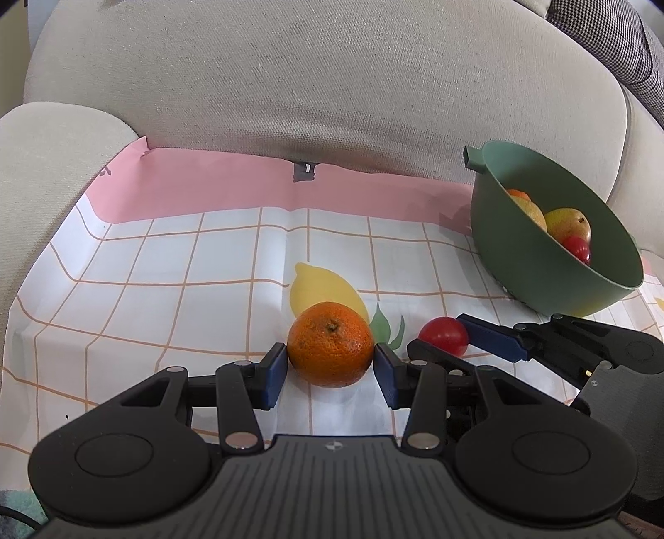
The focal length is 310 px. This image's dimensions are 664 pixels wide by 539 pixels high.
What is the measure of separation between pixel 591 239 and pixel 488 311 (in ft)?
0.604

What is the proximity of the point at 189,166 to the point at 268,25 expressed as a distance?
0.561ft

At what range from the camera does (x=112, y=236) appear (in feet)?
0.694

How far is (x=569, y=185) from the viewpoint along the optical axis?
26.5 cm

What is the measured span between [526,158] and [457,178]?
9.5 centimetres

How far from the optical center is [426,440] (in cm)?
6.1

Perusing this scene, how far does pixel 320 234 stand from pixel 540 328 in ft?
0.530

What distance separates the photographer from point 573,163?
1.109 feet

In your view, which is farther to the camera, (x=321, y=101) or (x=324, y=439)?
(x=321, y=101)

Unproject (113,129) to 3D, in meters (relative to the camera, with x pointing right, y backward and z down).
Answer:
(-0.254, -0.261, -0.170)

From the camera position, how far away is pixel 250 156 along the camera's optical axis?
29.9 centimetres

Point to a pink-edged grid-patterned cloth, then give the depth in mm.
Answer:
[166, 265], 197 mm

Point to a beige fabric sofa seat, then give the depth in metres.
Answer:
[316, 83], 0.276 metres

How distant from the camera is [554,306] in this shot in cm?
19.5

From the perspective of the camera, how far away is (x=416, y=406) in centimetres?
7.6

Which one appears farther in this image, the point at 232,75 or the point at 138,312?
the point at 232,75

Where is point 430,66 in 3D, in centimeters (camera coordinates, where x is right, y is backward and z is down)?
(10.6, -27.0, -22.9)

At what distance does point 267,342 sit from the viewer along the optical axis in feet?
0.555
